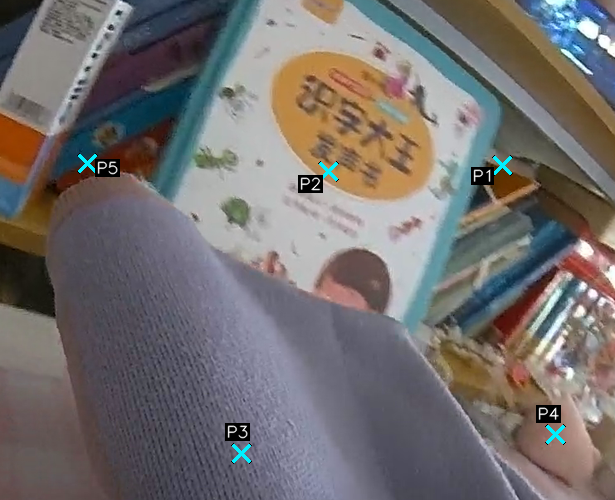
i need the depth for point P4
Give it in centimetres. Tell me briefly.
I'd estimate 59.1 cm.

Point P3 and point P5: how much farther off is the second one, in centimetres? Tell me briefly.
Just about 27.6 cm.

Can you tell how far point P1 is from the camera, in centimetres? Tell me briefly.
Somewhere near 60.7 cm.

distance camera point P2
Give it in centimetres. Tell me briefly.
Approximately 41.6 cm.

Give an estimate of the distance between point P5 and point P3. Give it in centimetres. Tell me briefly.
I get 32.4 cm.

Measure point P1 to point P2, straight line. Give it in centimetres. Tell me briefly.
Roughly 26.7 cm.

